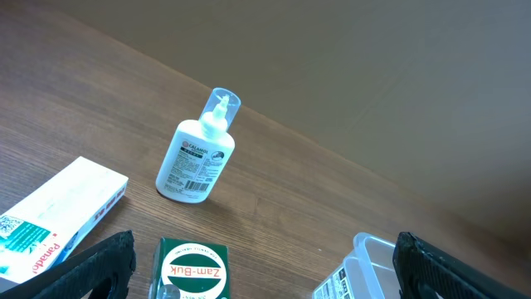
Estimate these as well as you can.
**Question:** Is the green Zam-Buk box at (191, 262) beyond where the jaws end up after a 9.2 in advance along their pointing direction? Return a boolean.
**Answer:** false

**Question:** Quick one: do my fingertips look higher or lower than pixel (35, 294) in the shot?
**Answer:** In the shot, the fingertips appear higher than pixel (35, 294).

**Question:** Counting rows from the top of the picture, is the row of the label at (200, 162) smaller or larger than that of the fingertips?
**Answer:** The row number is smaller for the label at (200, 162).

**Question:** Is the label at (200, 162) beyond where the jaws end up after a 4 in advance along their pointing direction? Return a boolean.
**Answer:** true

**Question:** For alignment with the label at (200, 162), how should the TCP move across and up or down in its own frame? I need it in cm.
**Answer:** The alignment correction needed for the label at (200, 162) in gripper coordinates is 6.9 cm left and 6.3 cm down.

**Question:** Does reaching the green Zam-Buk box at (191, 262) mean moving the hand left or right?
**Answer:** I'm going with left.

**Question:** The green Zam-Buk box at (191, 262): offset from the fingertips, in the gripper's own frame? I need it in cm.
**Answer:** Go 6.6 cm left, 12.0 cm down and 9.6 cm forward.

